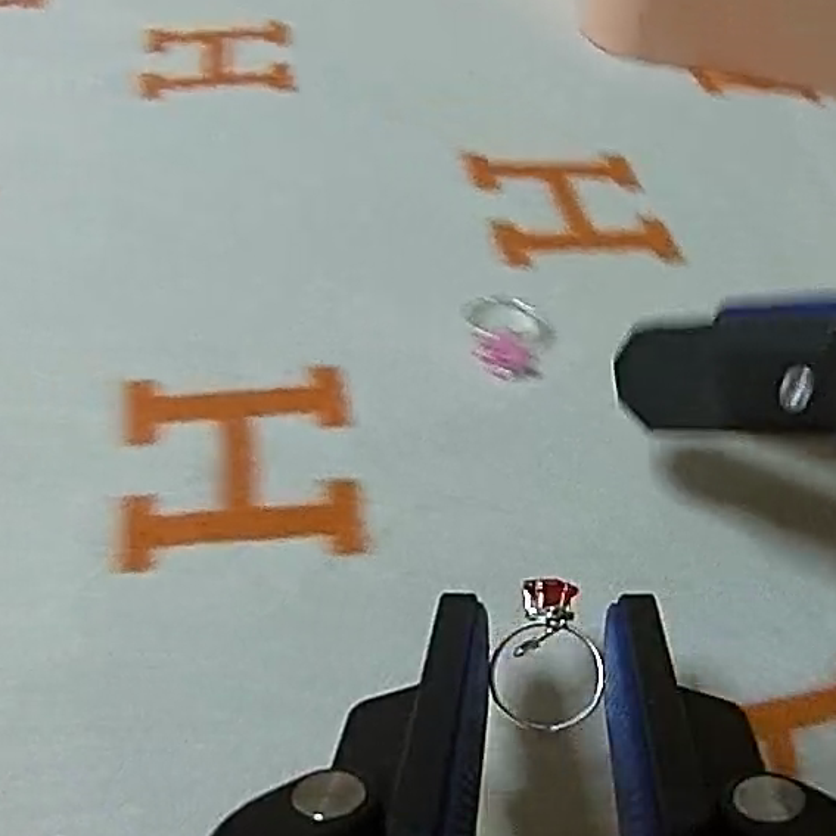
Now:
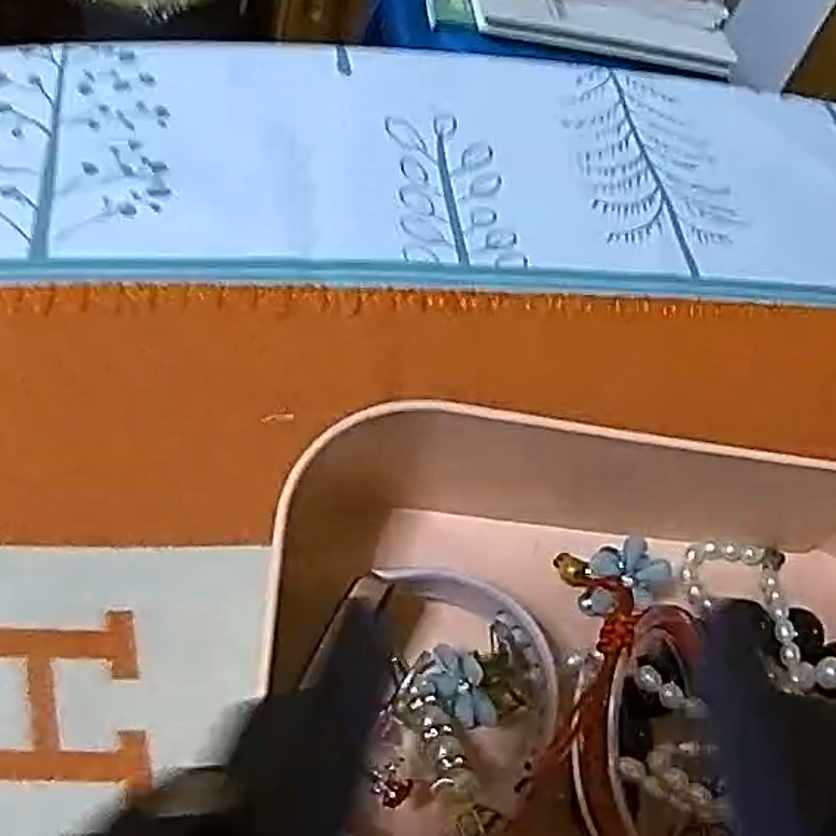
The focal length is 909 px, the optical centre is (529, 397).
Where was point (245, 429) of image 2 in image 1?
out of view
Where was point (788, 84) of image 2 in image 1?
out of view
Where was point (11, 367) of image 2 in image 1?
out of view
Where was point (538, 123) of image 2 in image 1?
out of view
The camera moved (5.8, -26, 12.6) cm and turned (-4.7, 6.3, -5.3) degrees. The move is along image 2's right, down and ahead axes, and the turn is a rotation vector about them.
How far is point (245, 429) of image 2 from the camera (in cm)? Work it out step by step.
In image 1: out of view, so can't triangulate
Depth ≈ 22.0 cm
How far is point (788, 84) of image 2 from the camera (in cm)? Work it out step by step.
In image 1: out of view, so can't triangulate
Depth ≈ 90.1 cm
